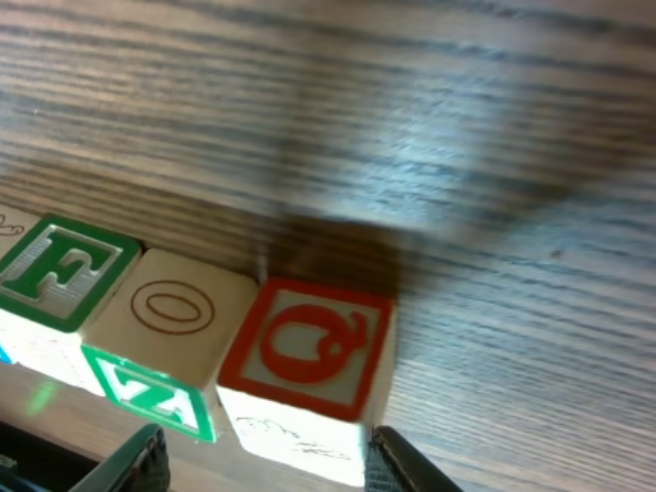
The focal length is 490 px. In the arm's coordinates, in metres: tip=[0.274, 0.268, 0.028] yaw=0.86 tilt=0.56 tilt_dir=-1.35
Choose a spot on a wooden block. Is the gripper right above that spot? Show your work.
Wooden block: pixel (166, 327)
Where the gripper would land: (271, 431)
Offset right in the image ≈ -0.029 m
Offset up in the image ≈ 0.005 m
Image right, in the arm's axes = (cos(yaw), sin(yaw)) = (cos(0.86), sin(0.86)) = (0.652, 0.758)
Image up, in the arm's axes = (-sin(yaw), cos(yaw)) = (-0.758, 0.652)
Move = offset right · image right + offset up · image up = -0.029 · (0.652, 0.758) + 0.005 · (-0.758, 0.652) = (-0.023, -0.019) m
New position = tip + move = (0.274, 0.268) + (-0.023, -0.019) = (0.251, 0.249) m
Length of the move = √((-0.023)² + (-0.019)²) = 0.030 m
Lined up (within 0.02 m)? 0.030 ≥ 0.02, so no
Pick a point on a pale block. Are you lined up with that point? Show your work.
Pale block: pixel (44, 293)
Where the gripper would land: (271, 431)
Offset right in the image ≈ -0.058 m
Offset up in the image ≈ 0.006 m
Image right, in the arm's axes = (cos(yaw), sin(yaw)) = (cos(0.86), sin(0.86)) = (0.652, 0.758)
Image up, in the arm's axes = (-sin(yaw), cos(yaw)) = (-0.758, 0.652)
Move = offset right · image right + offset up · image up = -0.058 · (0.652, 0.758) + 0.006 · (-0.758, 0.652) = (-0.042, -0.040) m
New position = tip + move = (0.274, 0.268) + (-0.042, -0.040) = (0.232, 0.228) m
Length of the move = √((-0.042)² + (-0.040)²) = 0.058 m
Lined up (within 0.02 m)? 0.058 ≥ 0.02, so no
